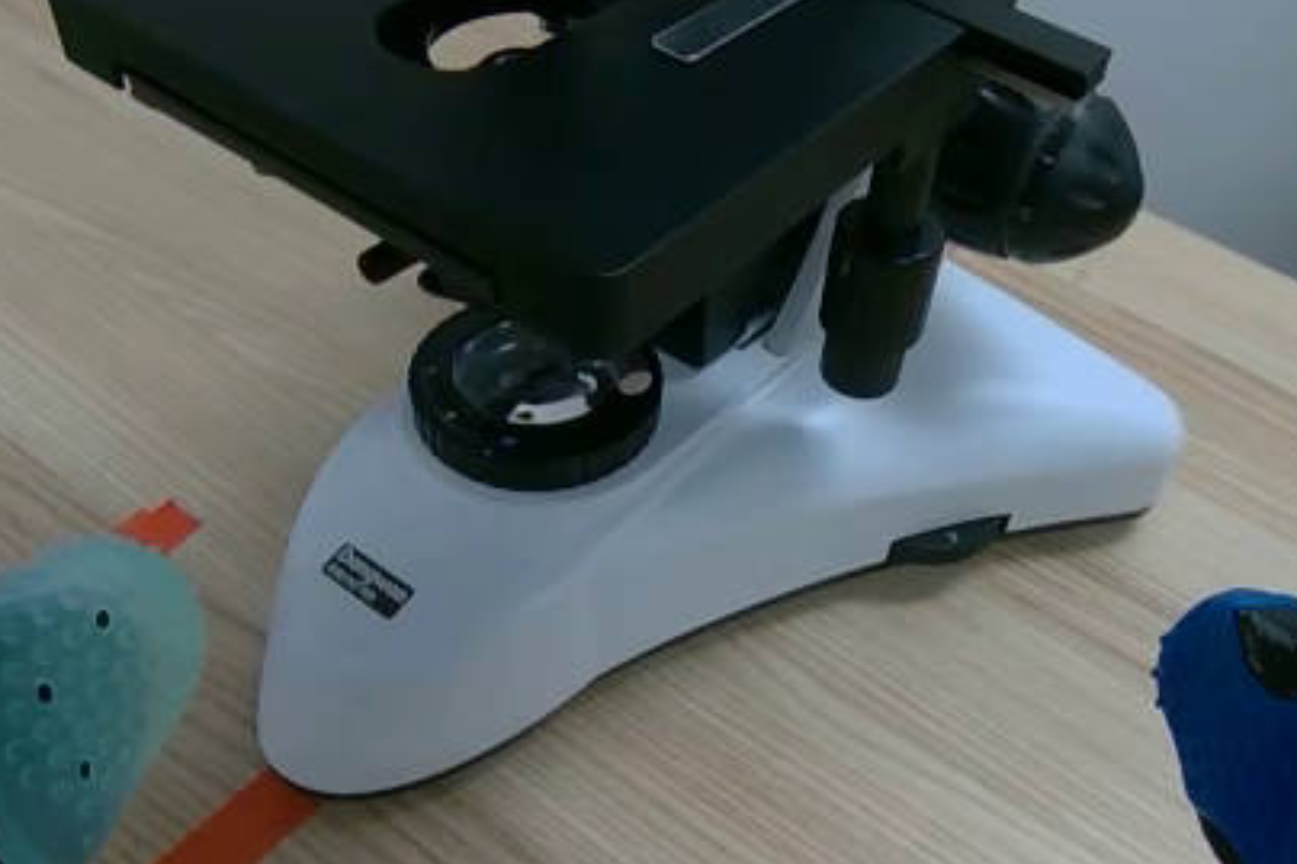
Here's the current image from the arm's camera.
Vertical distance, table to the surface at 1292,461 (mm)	0
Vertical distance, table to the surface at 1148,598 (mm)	0
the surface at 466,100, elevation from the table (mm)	186
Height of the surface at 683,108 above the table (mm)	186
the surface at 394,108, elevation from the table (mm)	186
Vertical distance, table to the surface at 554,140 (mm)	186
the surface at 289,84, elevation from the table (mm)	186
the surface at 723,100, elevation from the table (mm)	186
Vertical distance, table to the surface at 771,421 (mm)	65
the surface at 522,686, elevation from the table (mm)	36
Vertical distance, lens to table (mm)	308
